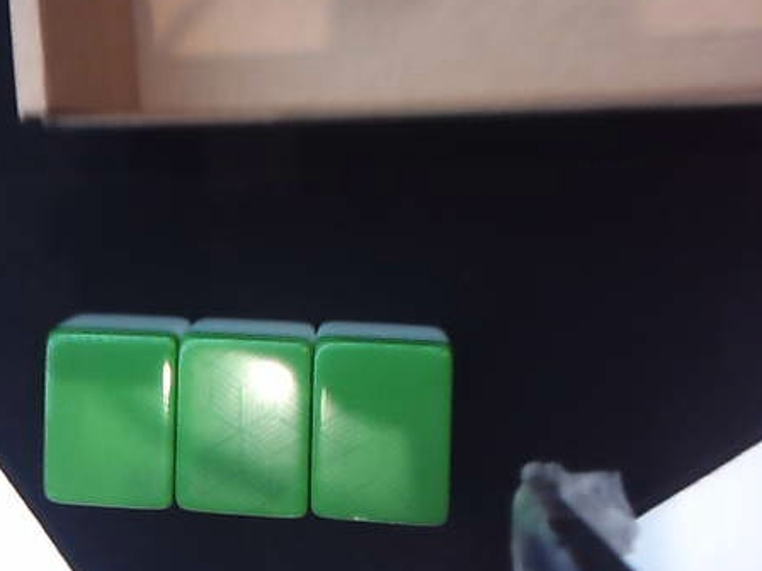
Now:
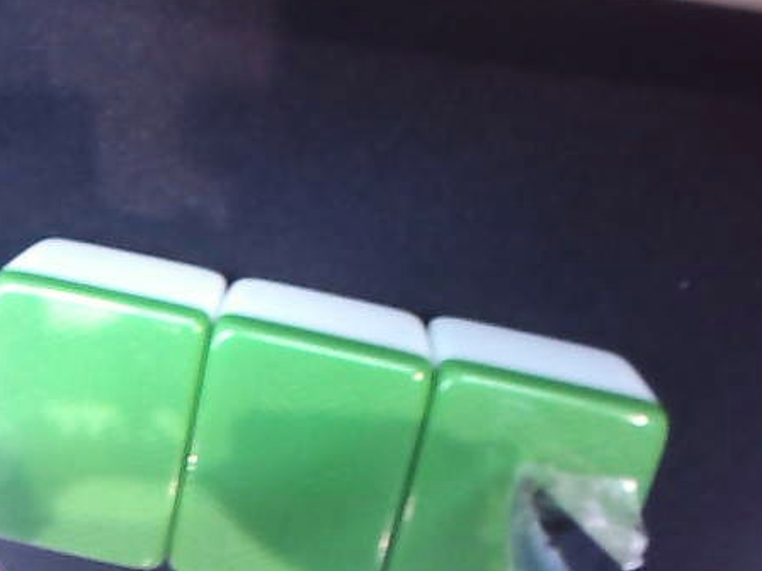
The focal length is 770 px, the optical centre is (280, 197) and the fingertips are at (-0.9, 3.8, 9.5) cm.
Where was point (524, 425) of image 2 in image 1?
[369, 367]
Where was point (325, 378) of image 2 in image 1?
[250, 359]
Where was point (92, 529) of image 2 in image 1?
[126, 486]
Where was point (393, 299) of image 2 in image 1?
[295, 317]
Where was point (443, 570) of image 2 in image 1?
[343, 472]
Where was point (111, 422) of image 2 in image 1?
[127, 411]
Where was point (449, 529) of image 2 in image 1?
[341, 443]
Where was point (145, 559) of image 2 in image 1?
[162, 502]
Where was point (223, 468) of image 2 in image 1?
[199, 429]
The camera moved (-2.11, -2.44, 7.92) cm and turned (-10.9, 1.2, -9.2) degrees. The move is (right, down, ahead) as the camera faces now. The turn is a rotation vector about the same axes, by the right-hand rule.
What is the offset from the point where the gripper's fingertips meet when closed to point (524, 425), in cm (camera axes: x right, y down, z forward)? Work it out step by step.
Match in image 1: (369, 367)
Lens distortion: small
With the camera's turn undone = (369, 367) rotated by (10.9, -1.2, 9.2) degrees = (335, 229)
Parallax in y = 229 - 425 = -196 px
Pixels from centre = 229 - 197 = 32 px
Depth = (focal length × move down - pixels from centre × move ahead) / parallax = (770 × (-2.44) - 32 × 7.92) / (-196) = (-1878.8 - 253.44) / (-196) = -2132.24 / (-196) = 10.9 cm
Right of the camera = (x - centre x) × depth / focal length = (524 - 280) × 10.9 / 770 = 3.5 cm
Down from the camera = (y - centre y) × depth / focal length = (425 - 197) × 10.9 / 770 = 3.2 cm
Offset = (right, down, depth) - fingertips = (3.5, 3.2, 10.9) - (-0.9, 3.8, 9.5) = (4.4, -0.6, 1.4) cm
Would the fingertips close on that exact spot? no
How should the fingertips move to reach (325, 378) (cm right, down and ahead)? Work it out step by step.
Match in image 1: (250, 359)
Lens distortion: small
With the camera's turn undone = (250, 359) rotated by (10.9, -1.2, 9.2) degrees = (221, 203)
Parallax in y = 203 - 378 = -175 px
Pixels from centre = 203 - 197 = 6 px
Depth = (focal length × move down - pixels from centre × move ahead) / parallax = (770 × (-2.44) - 6 × 7.92) / (-175) = (-1878.8 - 47.52) / (-175) = -1926.32 / (-175) = 11.0 cm
Right of the camera = (x - centre x) × depth / focal length = (325 - 280) × 11.0 / 770 = 0.6 cm
Down from the camera = (y - centre y) × depth / focal length = (378 - 197) × 11.0 / 770 = 2.6 cm
Offset = (right, down, depth) - fingertips = (0.6, 2.6, 11.0) - (-0.9, 3.8, 9.5) = (1.5, -1.2, 1.5) cm
Would the fingertips close on that exact spot? no
